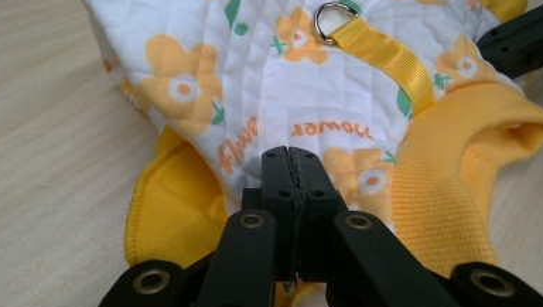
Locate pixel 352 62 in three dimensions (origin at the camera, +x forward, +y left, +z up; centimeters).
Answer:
(12.9, -3.4, 3.8)

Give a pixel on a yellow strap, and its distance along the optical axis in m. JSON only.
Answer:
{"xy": [386, 55], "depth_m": 0.129}

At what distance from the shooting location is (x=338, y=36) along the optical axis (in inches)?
5.40

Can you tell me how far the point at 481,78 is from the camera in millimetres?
139

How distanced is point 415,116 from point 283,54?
0.059 m

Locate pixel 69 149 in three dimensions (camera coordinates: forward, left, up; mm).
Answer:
(116, 78, 2)

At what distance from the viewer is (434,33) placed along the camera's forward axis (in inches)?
5.87

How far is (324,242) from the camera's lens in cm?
7.6

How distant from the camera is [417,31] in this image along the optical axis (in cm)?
14.5

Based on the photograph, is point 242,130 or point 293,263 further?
point 242,130

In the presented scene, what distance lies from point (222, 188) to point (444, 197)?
6.7cm

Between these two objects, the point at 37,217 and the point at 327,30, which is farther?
the point at 327,30

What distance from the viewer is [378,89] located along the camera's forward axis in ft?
0.392

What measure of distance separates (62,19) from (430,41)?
178mm

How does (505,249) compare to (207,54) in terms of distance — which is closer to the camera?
(207,54)

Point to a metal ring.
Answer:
(330, 21)

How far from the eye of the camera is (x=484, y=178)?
127 mm

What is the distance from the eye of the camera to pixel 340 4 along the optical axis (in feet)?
0.498

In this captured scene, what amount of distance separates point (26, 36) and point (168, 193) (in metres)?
0.115
